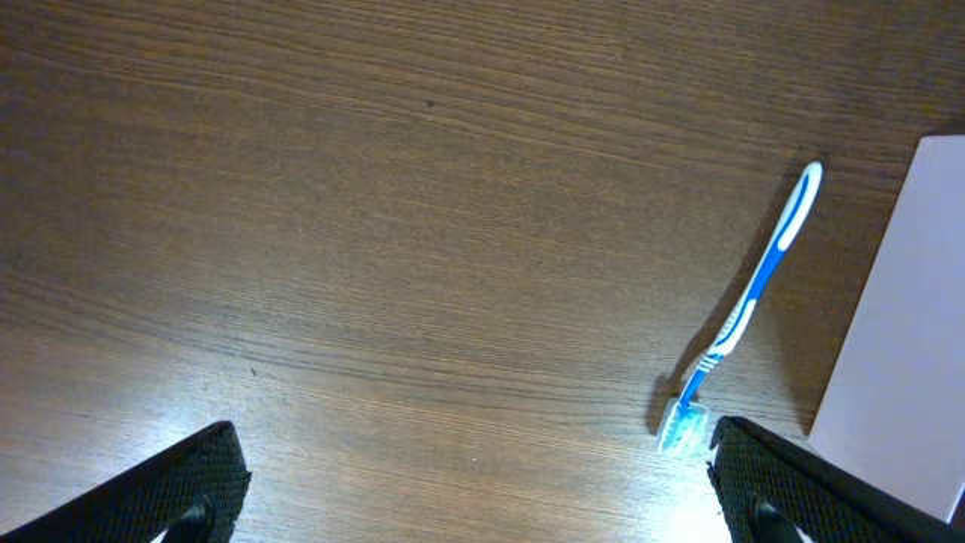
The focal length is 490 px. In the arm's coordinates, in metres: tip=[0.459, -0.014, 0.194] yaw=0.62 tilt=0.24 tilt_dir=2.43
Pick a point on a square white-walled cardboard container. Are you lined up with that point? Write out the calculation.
Square white-walled cardboard container: at (890, 424)
Spot straight below the gripper: (502, 255)
Error right in the image ≈ 0.194 m
Error up in the image ≈ -0.069 m
Image right, in the arm's axes = (cos(yaw), sin(yaw)) = (cos(0.62), sin(0.62)) = (0.814, 0.581)
Image up, in the arm's axes = (-sin(yaw), cos(yaw)) = (-0.581, 0.814)
Move = error right · image right + error up · image up = 0.194 · (0.814, 0.581) + (-0.069) · (-0.581, 0.814) = (0.198, 0.057) m
New position = tip + move = (0.459, -0.014) + (0.198, 0.057) = (0.657, 0.043) m
Distance to move = √(0.198² + 0.057²) = 0.206 m
Lined up (within 0.02 m)? 0.206 ≥ 0.02, so no
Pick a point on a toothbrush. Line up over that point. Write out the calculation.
Toothbrush: at (682, 430)
Spot straight below the gripper: (502, 255)
Error right in the image ≈ 0.114 m
Error up in the image ≈ -0.106 m
Image right, in the arm's axes = (cos(yaw), sin(yaw)) = (cos(0.62), sin(0.62)) = (0.814, 0.581)
Image up, in the arm's axes = (-sin(yaw), cos(yaw)) = (-0.581, 0.814)
Move = error right · image right + error up · image up = 0.114 · (0.814, 0.581) + (-0.106) · (-0.581, 0.814) = (0.154, -0.020) m
New position = tip + move = (0.459, -0.014) + (0.154, -0.020) = (0.613, -0.034) m
Distance to move = √(0.154² + (-0.020)²) = 0.155 m
Lined up to begin with (within 0.02 m)? 0.155 ≥ 0.02, so no
